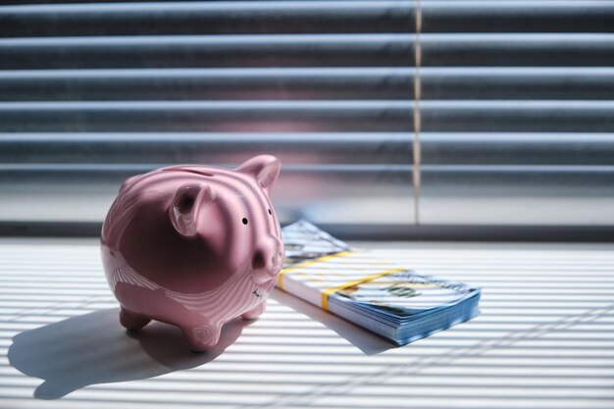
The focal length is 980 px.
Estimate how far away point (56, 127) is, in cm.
83.6
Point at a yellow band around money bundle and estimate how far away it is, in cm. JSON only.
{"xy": [335, 287], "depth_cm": 65.4}
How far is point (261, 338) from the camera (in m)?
0.615
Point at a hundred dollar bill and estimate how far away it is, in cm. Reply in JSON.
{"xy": [405, 292], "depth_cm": 63.2}
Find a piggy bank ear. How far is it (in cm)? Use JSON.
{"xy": [189, 207], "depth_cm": 55.2}
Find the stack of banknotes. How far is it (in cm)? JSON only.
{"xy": [371, 287], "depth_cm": 64.6}
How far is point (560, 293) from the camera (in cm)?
67.3
